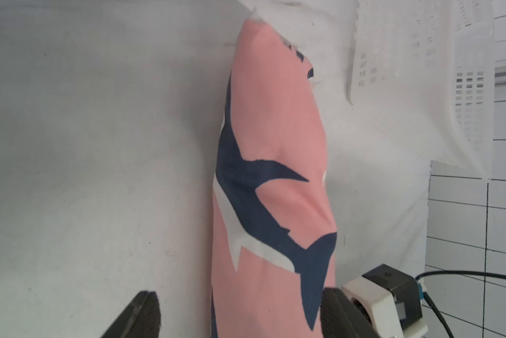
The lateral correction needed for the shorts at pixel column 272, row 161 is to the right.
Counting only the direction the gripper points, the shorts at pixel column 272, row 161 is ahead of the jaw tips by 0.07 m.
